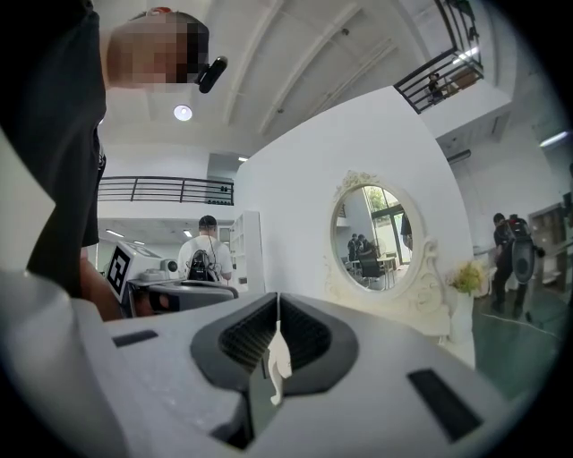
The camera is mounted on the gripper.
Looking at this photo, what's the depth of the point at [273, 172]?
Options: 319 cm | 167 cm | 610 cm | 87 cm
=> 167 cm
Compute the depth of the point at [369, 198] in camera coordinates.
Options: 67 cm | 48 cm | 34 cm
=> 67 cm
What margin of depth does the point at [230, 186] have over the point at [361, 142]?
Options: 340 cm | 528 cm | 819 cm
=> 340 cm
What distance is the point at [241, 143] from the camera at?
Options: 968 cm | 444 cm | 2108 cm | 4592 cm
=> 444 cm
